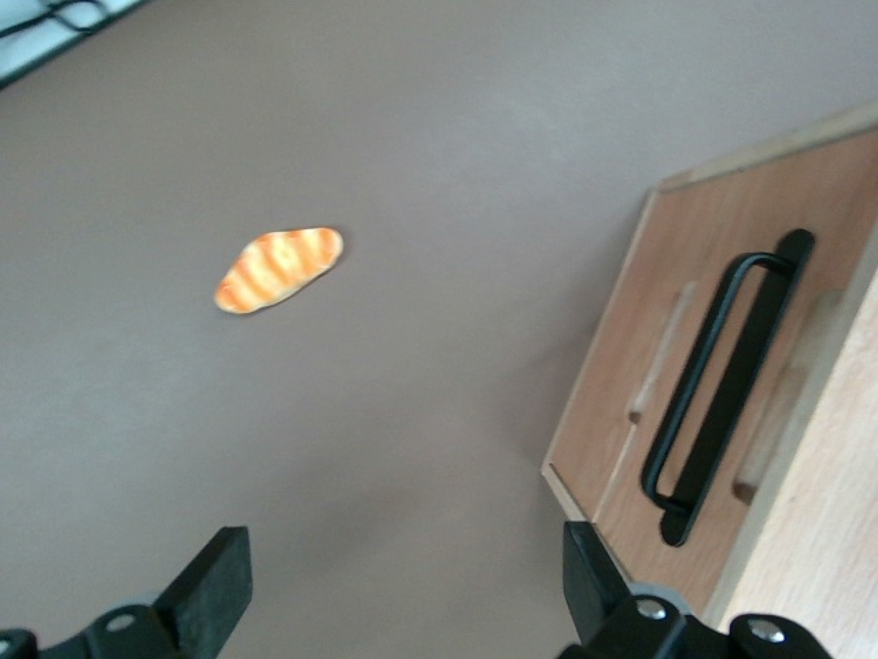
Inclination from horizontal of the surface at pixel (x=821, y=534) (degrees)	1
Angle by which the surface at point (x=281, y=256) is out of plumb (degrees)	77
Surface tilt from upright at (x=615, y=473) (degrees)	2
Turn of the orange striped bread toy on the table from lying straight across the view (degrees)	33
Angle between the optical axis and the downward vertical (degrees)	7
